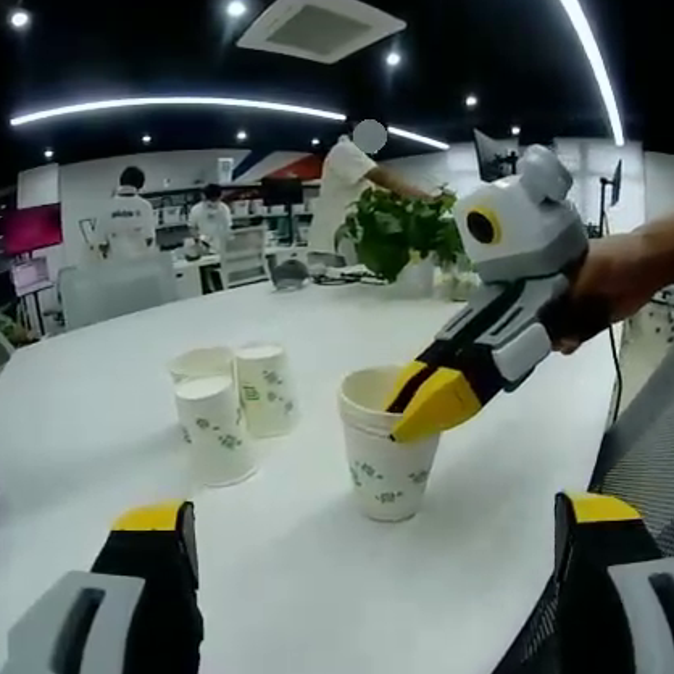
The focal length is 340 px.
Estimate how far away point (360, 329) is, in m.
0.67
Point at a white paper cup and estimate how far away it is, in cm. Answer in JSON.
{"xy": [212, 423], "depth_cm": 24.7}
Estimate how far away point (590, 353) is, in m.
0.51
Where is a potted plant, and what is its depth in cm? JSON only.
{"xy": [405, 237], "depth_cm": 81.8}
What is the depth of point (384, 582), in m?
0.18
